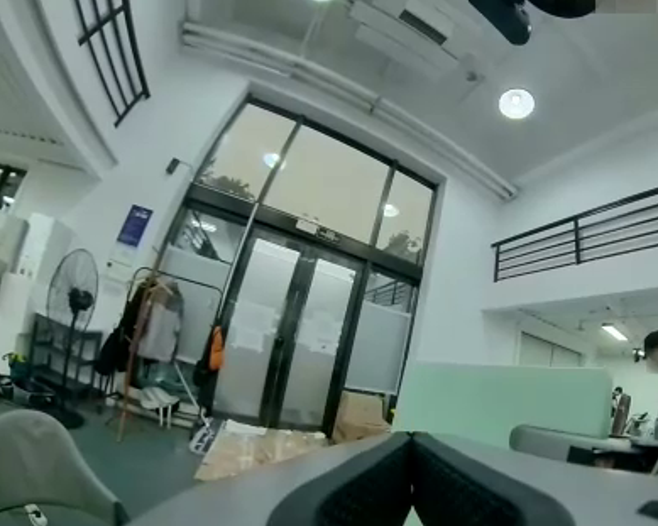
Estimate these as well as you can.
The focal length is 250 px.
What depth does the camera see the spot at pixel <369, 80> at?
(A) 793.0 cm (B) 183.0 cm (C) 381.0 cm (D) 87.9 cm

C

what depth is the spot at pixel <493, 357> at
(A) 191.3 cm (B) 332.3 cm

B

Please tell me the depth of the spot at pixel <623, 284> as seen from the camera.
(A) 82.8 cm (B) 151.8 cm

B

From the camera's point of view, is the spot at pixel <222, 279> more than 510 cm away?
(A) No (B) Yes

A

